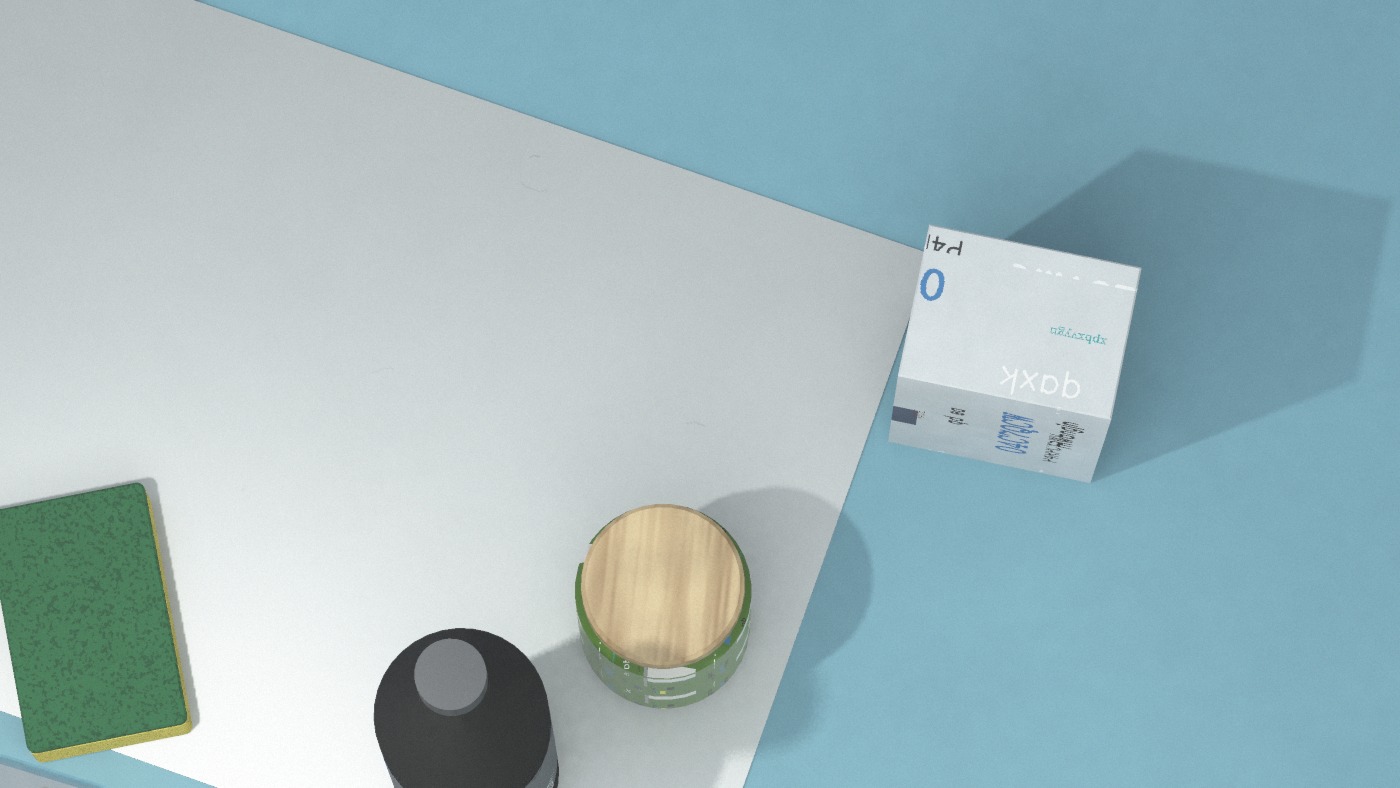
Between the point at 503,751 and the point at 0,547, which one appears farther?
the point at 0,547

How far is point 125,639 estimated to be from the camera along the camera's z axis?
2854 millimetres

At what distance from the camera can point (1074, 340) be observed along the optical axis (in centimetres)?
276.1

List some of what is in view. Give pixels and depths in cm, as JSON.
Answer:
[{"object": "sponge", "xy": [90, 624], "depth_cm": 285.6}, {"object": "bottle", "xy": [465, 715], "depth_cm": 260.7}]

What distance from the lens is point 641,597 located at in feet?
9.105

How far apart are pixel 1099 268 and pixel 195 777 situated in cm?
48.5

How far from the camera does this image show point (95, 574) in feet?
9.384

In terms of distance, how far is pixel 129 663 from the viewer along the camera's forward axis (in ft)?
9.357

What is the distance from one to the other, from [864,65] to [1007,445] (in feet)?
0.684

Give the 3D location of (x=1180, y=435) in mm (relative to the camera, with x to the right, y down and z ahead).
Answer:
(224, 19, 2912)

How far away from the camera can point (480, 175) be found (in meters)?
2.935

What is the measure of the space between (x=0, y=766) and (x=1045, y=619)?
896mm

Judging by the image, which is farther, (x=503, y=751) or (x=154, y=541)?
(x=154, y=541)

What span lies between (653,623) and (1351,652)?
34.4cm

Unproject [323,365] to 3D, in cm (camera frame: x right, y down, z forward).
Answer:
(-17.6, -1.3, 291.7)

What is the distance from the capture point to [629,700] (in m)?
2.878

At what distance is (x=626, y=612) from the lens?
2774mm
